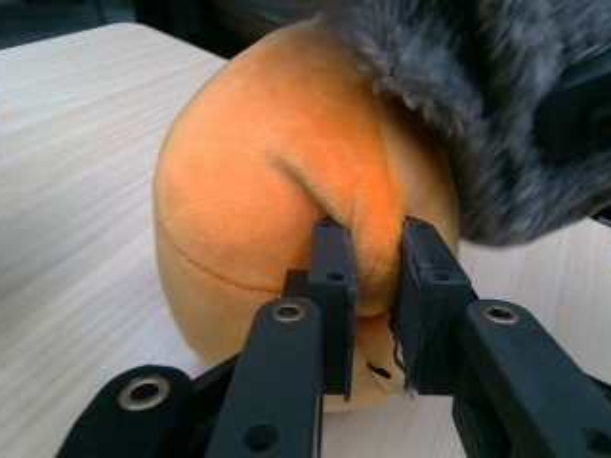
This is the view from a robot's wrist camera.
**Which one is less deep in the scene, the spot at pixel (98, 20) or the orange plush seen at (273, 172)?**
the orange plush seen at (273, 172)

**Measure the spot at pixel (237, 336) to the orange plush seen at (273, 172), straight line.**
around 50 mm

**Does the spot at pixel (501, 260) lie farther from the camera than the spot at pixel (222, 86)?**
yes

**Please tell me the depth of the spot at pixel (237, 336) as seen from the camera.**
around 116 mm

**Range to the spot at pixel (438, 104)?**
around 99 mm

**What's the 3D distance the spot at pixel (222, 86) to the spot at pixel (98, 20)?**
around 2273 mm

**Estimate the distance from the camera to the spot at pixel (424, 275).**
around 74 mm

